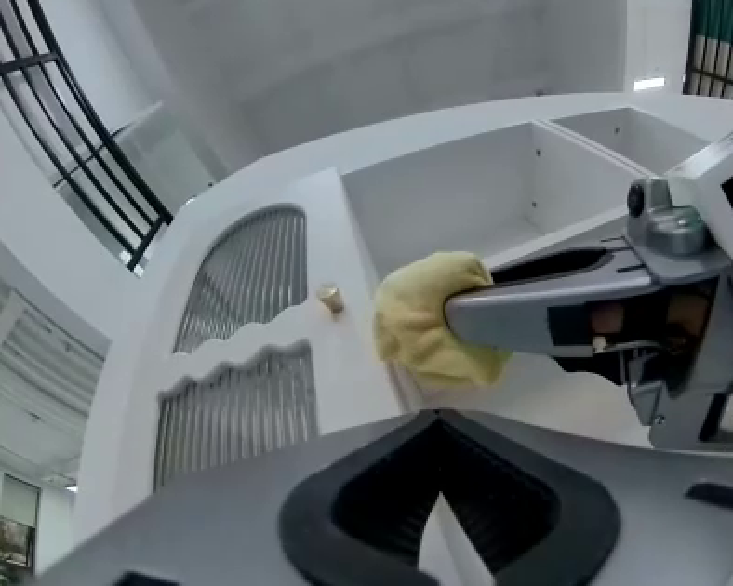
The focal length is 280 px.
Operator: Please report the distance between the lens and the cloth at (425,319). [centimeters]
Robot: 15.3 cm
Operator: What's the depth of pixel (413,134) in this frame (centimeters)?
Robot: 117.0 cm
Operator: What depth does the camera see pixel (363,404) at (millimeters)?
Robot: 189 mm
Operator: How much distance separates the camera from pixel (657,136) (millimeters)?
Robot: 344 mm
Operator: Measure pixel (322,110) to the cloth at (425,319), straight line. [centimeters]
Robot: 346.9 cm
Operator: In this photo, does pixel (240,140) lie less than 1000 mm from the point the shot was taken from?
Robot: No
